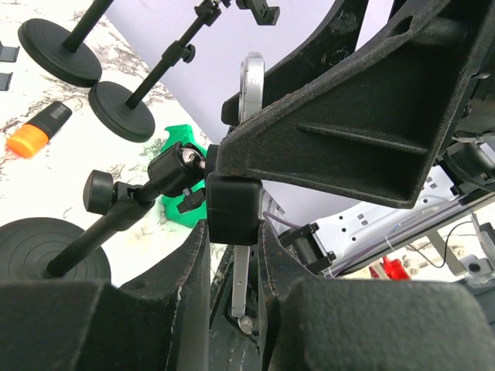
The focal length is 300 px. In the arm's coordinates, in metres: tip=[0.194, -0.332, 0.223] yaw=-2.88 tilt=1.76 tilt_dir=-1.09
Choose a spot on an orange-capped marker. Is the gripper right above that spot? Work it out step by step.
Orange-capped marker: at (26, 142)
Spot straight below the gripper: (236, 227)
Error right in the image ≈ -0.122 m
Error up in the image ≈ 0.169 m
Image right, in the arm's axes = (cos(yaw), sin(yaw)) = (cos(-2.88), sin(-2.88)) = (-0.966, -0.259)
Image up, in the arm's axes = (-sin(yaw), cos(yaw)) = (0.259, -0.966)
Move = error right × image right + error up × image up = -0.122 × (-0.966, -0.259) + 0.169 × (0.259, -0.966) = (0.162, -0.132) m
Goal = tip + move = (0.194, -0.332) + (0.162, -0.132) = (0.356, -0.464) m
Length of the move = √(0.162² + (-0.132)²) = 0.209 m
Lined up (within 0.02 m)? 0.209 ≥ 0.02, so no
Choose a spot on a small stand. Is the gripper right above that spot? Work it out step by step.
Small stand: at (57, 49)
Spot straight below the gripper: (236, 227)
Error right in the image ≈ -0.196 m
Error up in the image ≈ 0.352 m
Image right, in the arm's axes = (cos(yaw), sin(yaw)) = (cos(-2.88), sin(-2.88)) = (-0.966, -0.259)
Image up, in the arm's axes = (-sin(yaw), cos(yaw)) = (0.259, -0.966)
Move = error right × image right + error up × image up = -0.196 × (-0.966, -0.259) + 0.352 × (0.259, -0.966) = (0.281, -0.289) m
Goal = tip + move = (0.194, -0.332) + (0.281, -0.289) = (0.475, -0.621) m
Length of the move = √(0.281² + (-0.289)²) = 0.403 m
Lined up (within 0.02 m)? 0.403 ≥ 0.02, so no
